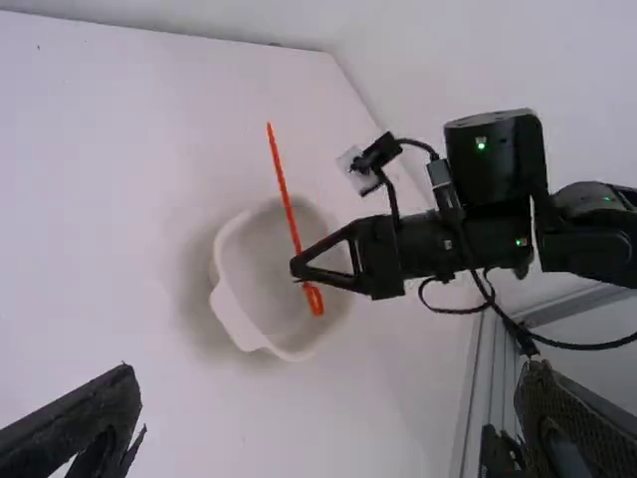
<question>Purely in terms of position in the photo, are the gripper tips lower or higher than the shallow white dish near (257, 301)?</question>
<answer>lower</answer>
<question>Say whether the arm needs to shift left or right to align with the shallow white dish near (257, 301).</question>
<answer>left</answer>
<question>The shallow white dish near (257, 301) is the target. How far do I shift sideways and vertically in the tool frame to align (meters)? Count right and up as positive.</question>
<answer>-0.070, -0.149</answer>
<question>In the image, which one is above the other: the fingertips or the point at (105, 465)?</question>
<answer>the fingertips</answer>
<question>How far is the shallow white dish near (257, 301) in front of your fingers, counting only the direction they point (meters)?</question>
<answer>0.251</answer>
